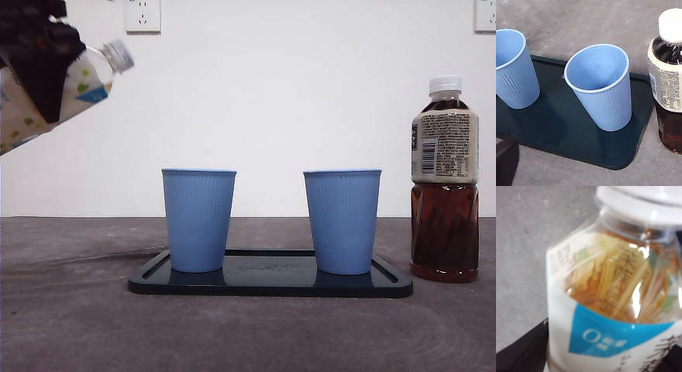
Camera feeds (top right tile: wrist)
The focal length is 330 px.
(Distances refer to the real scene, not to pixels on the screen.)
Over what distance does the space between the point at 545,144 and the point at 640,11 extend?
0.313 m

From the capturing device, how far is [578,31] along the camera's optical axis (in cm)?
62.8

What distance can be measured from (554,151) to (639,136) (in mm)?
119

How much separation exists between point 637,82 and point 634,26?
0.449ft

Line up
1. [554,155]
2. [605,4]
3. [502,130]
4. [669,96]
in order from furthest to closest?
[605,4]
[502,130]
[554,155]
[669,96]

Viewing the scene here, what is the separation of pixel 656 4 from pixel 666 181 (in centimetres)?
35.8

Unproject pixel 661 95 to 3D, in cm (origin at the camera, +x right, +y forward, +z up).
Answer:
(7.8, 35.0, -0.4)

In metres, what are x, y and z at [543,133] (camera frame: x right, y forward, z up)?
(-0.065, 0.497, -0.058)

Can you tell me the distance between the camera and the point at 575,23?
2.106 feet

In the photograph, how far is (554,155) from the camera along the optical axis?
47.5 centimetres

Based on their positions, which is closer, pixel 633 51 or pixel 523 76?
pixel 523 76

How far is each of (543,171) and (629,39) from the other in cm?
26.7

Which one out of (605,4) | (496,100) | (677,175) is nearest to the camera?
(677,175)

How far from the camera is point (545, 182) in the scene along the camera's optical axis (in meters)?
0.454

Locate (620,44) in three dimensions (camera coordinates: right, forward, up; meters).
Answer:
(0.055, 0.579, 0.086)

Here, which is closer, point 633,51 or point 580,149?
point 580,149

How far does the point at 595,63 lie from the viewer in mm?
453

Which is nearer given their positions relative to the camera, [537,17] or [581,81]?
[581,81]

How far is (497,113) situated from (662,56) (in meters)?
0.320

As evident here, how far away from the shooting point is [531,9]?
0.701 meters

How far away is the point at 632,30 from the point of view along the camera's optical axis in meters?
0.596

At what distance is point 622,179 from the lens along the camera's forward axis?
1.412 feet

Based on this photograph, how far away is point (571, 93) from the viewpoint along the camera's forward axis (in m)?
0.532
